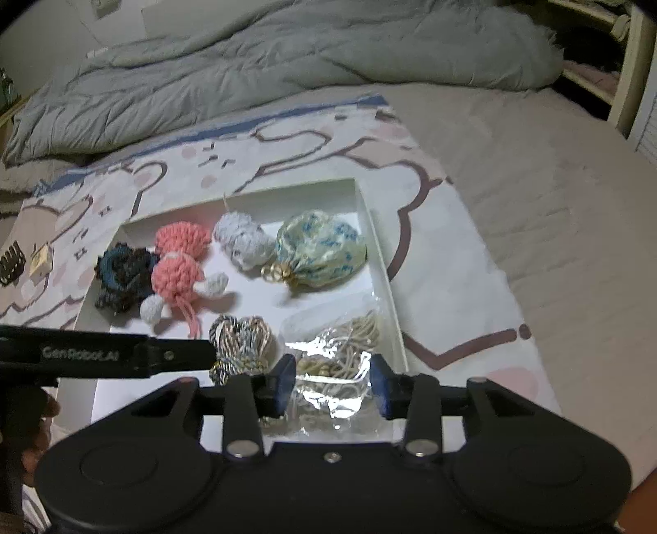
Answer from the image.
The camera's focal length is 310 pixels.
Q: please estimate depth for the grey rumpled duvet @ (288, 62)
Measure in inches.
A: 23.9
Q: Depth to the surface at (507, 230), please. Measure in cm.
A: 34.6
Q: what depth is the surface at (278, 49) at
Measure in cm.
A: 59.9
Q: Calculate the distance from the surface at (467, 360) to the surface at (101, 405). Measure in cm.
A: 35.3
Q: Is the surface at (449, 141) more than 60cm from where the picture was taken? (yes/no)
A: no
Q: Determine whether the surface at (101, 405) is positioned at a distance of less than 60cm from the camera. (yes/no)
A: yes
